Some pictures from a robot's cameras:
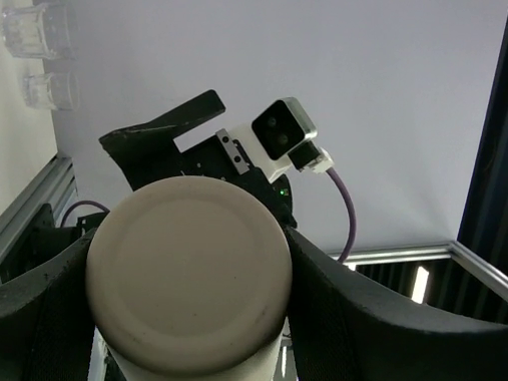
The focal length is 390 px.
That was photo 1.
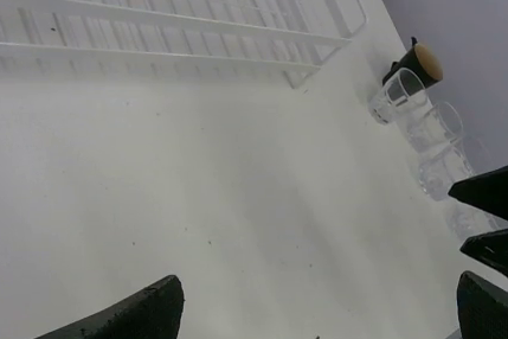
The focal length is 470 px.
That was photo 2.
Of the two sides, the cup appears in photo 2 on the right.
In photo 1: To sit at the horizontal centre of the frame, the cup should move right.
